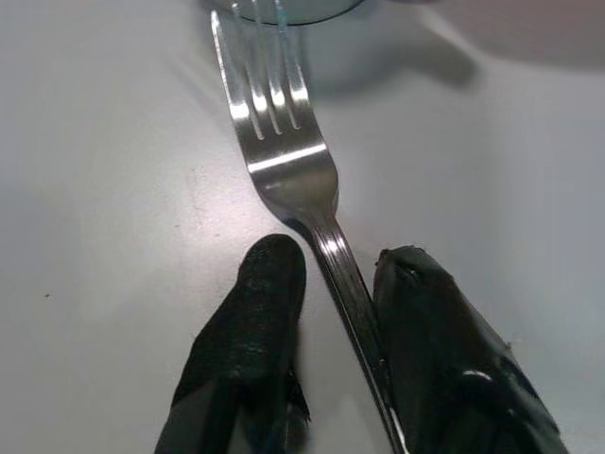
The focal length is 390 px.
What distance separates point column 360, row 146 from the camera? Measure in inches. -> 4.9
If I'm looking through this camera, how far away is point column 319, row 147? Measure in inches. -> 4.5
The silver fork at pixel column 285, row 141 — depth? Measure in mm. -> 116
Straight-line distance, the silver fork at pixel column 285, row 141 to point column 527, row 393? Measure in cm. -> 8.7
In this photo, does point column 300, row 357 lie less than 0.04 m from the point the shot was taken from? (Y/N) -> N
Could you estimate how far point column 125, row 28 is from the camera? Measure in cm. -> 13.8
